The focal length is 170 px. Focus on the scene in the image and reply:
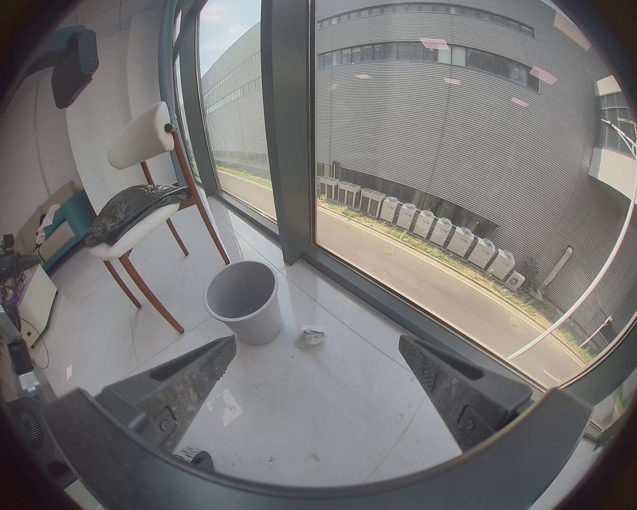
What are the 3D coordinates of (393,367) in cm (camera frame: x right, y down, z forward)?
(25.5, 36.8, 47.5)

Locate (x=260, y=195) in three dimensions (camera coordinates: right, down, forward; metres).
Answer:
(-0.358, -0.381, 1.042)

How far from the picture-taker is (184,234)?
41.48 inches

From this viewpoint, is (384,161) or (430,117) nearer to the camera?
(430,117)

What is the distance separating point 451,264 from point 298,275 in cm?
60.4

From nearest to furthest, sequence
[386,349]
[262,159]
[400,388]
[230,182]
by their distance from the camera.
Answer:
[400,388], [386,349], [262,159], [230,182]

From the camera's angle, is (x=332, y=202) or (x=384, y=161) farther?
(x=332, y=202)

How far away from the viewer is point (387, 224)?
54.9 centimetres

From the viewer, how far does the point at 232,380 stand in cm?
44.8

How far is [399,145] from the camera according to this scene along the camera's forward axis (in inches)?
15.58

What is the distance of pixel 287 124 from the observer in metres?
0.471

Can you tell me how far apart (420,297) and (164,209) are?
37.47 inches

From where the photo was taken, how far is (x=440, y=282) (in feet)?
1.619

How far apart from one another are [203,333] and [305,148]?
2.621 ft

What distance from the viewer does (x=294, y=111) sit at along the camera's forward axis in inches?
18.10

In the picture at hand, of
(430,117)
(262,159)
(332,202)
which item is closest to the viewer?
(430,117)

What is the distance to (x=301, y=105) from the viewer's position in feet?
1.510

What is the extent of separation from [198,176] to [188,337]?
220.6 cm

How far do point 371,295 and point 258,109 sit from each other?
1.018 m

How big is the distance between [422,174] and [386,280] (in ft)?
1.352

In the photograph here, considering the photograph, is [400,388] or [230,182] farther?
[230,182]

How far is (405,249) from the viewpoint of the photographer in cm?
54.0

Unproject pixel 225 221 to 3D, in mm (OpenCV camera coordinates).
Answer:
(-665, -243, 1160)
